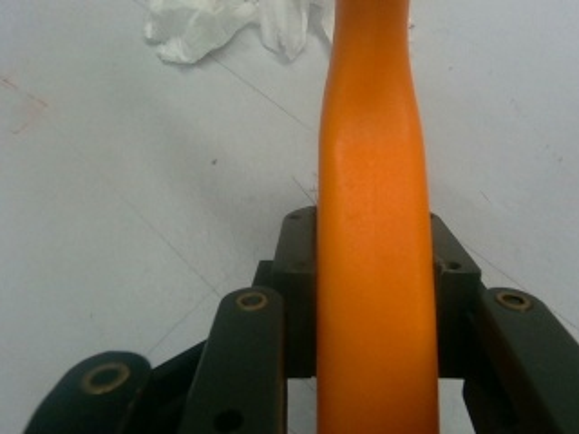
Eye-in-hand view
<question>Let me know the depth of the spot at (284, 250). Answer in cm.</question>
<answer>8.6 centimetres</answer>
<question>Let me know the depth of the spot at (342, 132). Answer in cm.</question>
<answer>8.0 centimetres</answer>
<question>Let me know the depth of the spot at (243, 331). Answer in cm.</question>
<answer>6.5 centimetres</answer>
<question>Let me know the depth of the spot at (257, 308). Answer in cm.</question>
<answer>7.1 centimetres</answer>
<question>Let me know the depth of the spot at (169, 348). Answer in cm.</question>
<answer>17.4 centimetres</answer>
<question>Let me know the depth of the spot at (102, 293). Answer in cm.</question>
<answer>18.7 centimetres</answer>
